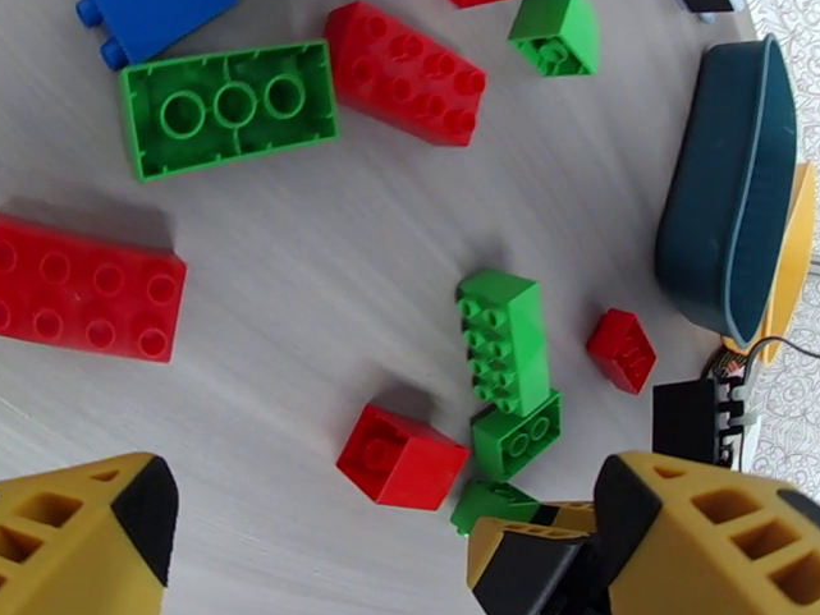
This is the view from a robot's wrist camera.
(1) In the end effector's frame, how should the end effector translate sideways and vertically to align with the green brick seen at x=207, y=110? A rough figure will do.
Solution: 5 cm left, 5 cm up.
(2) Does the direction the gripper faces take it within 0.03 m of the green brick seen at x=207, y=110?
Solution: Nope.
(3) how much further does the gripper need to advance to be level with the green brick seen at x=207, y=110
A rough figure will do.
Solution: 9 cm.
